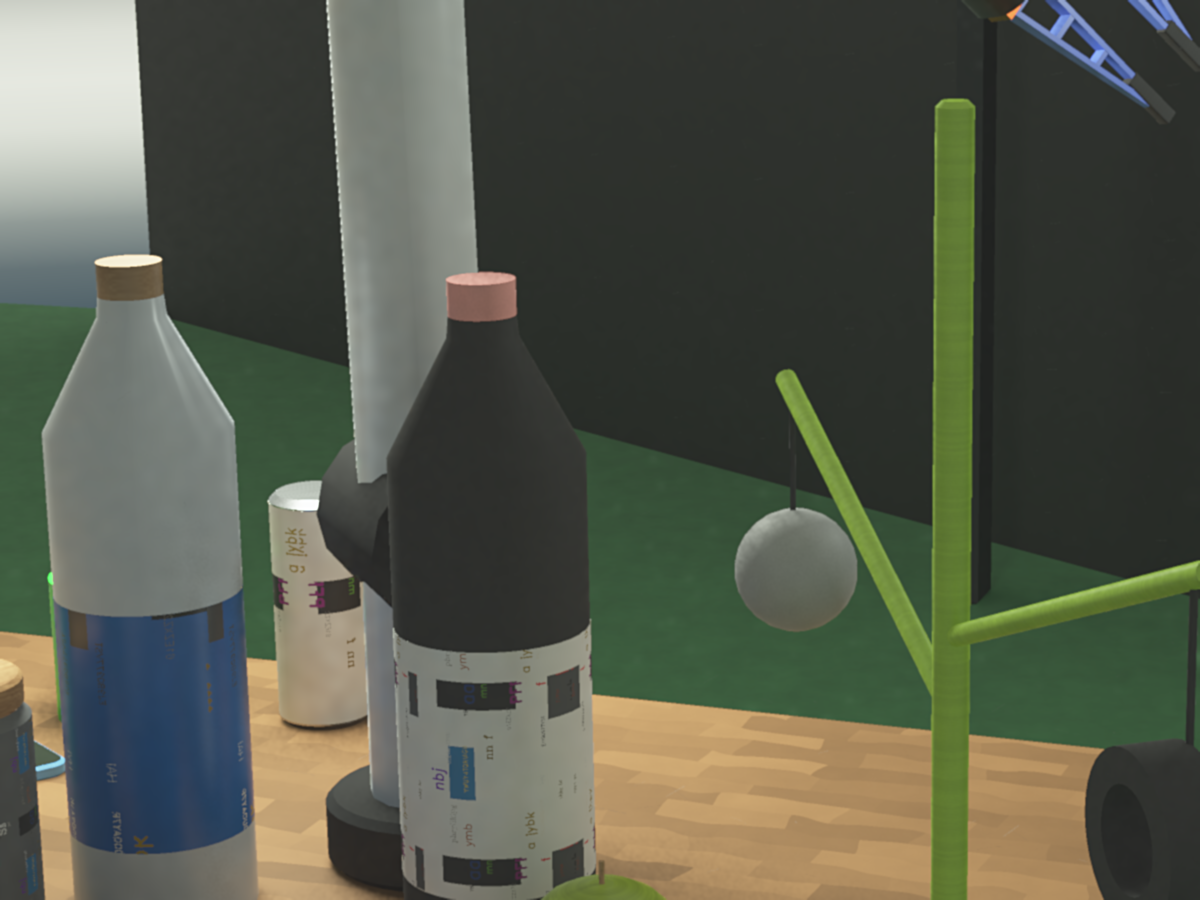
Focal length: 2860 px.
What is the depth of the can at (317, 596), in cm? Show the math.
Real size ≈ 14.0 cm
Opposite edges: (312, 481), (324, 730)
Apparent size = √((324 − 312)² + (730 − 481)²) = 249 px
Depth = focal length × real size / apparent size = 2860 × 14.0 / 249 = 160.8 cm
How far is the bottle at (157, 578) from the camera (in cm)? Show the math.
Real size ≈ 8.6 cm
Opposite edges: (52, 585), (241, 574)
Apparent size = √((241 − 52)² + (585 − 574)²) = 189 px
Depth = focal length × real size / apparent size = 2860 × 8.6 / 189 = 130.1 cm
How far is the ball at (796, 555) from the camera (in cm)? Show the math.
Real size ≈ 4.7 cm
Opposite edges: (796, 508), (796, 630)
Apparent size = 630 − 508 = 122 px
Depth = focal length × real size / apparent size = 2860 × 4.7 / 122 = 110.2 cm
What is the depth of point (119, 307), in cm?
129.3
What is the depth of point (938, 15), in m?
4.399
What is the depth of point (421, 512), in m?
1.227
